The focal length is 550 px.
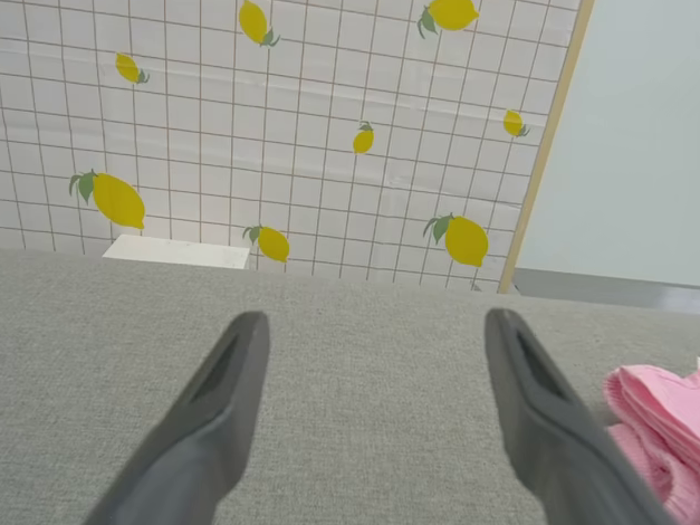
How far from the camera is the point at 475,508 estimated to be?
235 mm

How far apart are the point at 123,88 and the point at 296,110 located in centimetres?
25.4

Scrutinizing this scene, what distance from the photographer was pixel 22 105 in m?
0.81

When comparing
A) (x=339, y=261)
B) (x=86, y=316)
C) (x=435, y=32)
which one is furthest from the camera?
(x=339, y=261)

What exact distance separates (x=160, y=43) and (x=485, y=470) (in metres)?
0.75

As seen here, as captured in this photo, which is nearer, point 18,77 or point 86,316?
point 86,316

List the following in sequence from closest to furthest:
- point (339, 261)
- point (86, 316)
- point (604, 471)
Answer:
point (604, 471), point (86, 316), point (339, 261)

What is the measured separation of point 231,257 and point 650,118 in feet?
2.63

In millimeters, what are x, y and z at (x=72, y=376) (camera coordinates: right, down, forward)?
(-146, 60, 281)

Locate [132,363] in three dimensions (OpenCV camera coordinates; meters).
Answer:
(-0.120, 0.055, 0.296)

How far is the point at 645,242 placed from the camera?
112.3cm

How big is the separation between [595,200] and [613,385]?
34.50 inches

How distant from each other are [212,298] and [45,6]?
24.61 inches

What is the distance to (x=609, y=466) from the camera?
6.8 cm

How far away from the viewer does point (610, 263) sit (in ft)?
3.74

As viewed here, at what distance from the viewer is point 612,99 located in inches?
38.70

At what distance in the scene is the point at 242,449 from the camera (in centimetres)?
8.3

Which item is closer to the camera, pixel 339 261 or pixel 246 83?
pixel 246 83

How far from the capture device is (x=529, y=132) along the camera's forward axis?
85.7 cm

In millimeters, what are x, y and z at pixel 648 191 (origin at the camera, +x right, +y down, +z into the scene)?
(590, -142, 1069)

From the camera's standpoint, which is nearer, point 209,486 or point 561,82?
point 209,486

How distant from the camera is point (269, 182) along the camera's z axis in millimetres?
881
